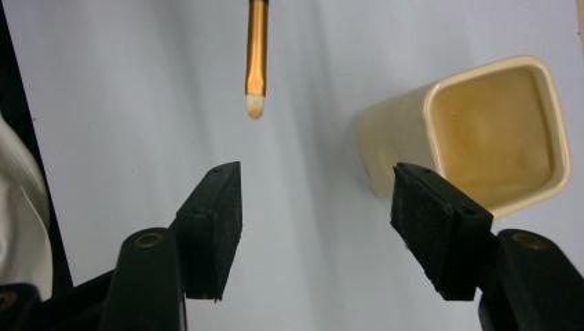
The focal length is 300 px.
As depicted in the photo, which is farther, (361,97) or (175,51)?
(361,97)

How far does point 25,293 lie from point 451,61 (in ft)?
1.036

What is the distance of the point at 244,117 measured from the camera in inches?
9.75

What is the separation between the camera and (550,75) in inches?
6.41

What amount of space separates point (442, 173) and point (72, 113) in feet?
0.860

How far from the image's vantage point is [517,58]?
0.523 feet

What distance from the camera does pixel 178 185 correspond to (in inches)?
9.51

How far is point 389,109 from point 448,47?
0.441 feet

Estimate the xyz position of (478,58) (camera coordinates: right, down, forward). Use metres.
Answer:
(0.174, -0.099, 0.277)

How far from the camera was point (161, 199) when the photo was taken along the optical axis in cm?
24.0

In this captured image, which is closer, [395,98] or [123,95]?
[395,98]

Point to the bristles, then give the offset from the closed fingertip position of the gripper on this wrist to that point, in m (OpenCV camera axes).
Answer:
[255, 105], offset (-0.022, -0.028, -0.004)

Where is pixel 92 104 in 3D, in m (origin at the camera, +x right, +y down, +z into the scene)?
(-0.154, -0.047, 0.231)

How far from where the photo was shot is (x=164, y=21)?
236mm

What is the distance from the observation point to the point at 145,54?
0.771 feet

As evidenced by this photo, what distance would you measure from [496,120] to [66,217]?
1.053 feet

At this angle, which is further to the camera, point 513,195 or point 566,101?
point 566,101

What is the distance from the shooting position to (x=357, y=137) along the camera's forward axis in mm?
254
